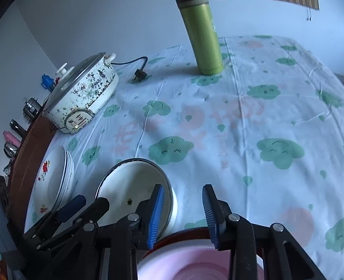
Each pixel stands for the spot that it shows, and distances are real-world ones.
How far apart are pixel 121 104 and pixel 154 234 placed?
0.344 metres

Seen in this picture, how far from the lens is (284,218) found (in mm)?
113

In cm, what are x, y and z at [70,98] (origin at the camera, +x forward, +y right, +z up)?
(30.9, -26.0, 11.0)

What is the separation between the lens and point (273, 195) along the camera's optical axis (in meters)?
0.133

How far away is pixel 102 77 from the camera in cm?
36.0

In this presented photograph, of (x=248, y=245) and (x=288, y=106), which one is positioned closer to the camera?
(x=248, y=245)

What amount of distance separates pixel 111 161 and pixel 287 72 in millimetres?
412

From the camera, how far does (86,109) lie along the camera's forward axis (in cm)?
34.9

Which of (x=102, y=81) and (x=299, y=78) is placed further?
(x=102, y=81)

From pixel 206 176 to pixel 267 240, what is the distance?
12.4 centimetres

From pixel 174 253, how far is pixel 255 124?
0.193 metres

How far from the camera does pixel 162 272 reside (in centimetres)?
9.2

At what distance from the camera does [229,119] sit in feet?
0.711

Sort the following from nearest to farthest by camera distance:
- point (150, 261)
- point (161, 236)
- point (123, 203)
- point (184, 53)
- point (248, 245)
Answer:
point (248, 245) → point (150, 261) → point (161, 236) → point (123, 203) → point (184, 53)

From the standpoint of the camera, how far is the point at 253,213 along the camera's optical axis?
0.433 feet

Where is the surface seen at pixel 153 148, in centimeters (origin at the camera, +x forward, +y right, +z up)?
(23.6, -3.0, -1.3)

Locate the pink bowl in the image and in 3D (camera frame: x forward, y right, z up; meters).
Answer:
[200, 275], at (0.099, 0.025, -0.130)

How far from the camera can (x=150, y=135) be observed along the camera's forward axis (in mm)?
253
